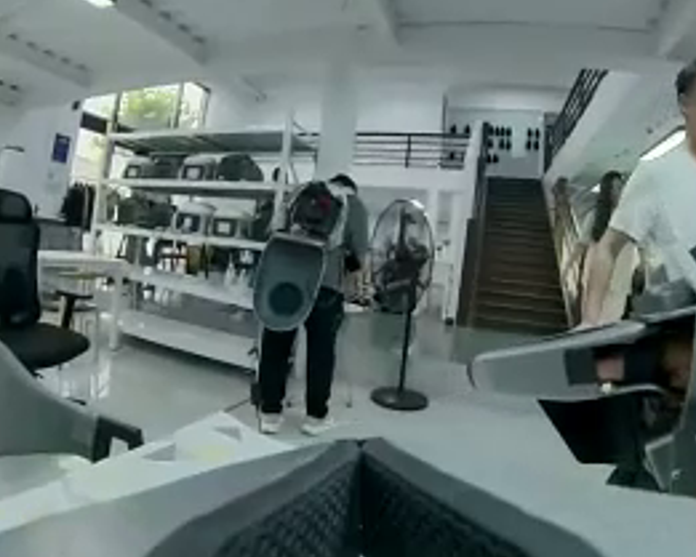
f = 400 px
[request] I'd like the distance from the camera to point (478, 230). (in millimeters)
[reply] Point (478, 230) sits about 4961 millimeters away.
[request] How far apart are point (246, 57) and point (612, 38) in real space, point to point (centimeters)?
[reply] 317.1 centimeters
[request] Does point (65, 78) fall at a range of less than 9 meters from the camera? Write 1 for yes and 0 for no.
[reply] 1
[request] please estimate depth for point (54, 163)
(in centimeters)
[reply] It's about 497.5 centimeters away.
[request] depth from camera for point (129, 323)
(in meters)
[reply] Estimated at 3.435 meters.
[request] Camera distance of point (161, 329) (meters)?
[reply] About 3.411 meters.
